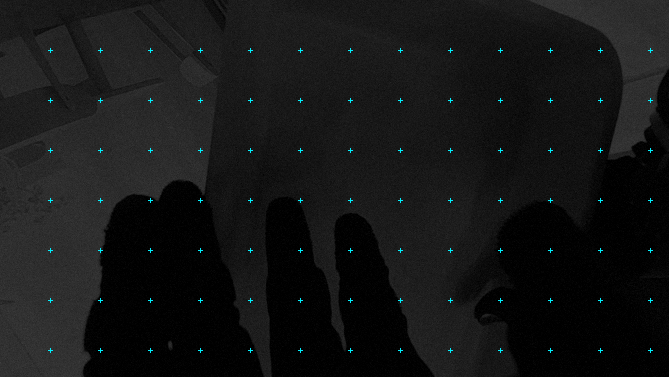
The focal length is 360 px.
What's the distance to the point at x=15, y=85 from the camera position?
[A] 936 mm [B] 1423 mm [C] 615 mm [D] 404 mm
[D]
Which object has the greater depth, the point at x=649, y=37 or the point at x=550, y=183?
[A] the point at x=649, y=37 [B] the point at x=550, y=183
[A]
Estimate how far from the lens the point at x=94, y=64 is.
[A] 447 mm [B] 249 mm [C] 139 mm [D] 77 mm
[A]
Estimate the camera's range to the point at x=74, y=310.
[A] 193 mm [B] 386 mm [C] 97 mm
[B]
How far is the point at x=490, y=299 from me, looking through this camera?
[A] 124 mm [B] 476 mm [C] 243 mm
[C]
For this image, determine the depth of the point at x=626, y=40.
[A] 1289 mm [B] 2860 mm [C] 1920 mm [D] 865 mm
[A]
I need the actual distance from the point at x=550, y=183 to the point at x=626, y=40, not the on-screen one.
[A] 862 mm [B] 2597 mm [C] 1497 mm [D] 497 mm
[C]
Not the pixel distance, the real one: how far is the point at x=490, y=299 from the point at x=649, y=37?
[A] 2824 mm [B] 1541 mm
[B]
